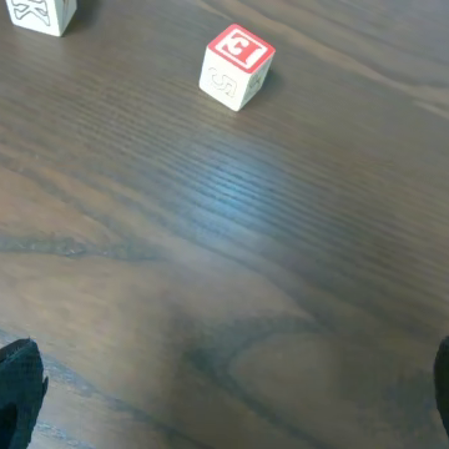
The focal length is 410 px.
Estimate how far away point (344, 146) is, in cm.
24.9
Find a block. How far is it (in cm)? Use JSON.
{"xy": [240, 54], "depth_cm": 22.1}
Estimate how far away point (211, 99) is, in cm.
24.3
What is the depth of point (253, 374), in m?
0.179
